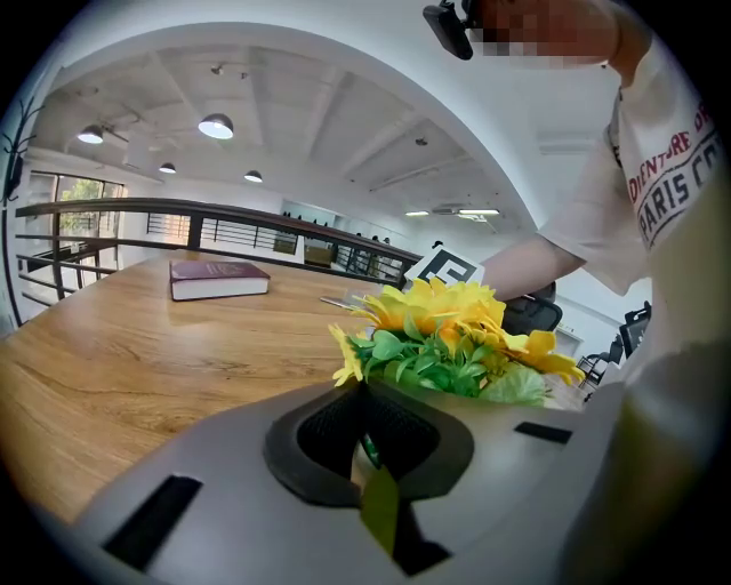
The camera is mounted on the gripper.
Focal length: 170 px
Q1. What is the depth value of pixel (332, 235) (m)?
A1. 0.88 metres

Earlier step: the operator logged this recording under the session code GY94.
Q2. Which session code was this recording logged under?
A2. The recording was logged under session code GY94.

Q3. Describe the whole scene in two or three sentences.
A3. A gripper is close to a bunch of yellow flowers with green leaves at a wooden table, where a dark red book also lies. A person in a white printed T-shirt is at the right. Behind the table are a dark railing and a bright, white-walled room with hanging lamps.

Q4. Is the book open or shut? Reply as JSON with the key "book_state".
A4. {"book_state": "shut"}

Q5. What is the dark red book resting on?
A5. The dark red book is resting on the wooden table.

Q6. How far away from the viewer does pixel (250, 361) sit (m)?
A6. 0.19 metres

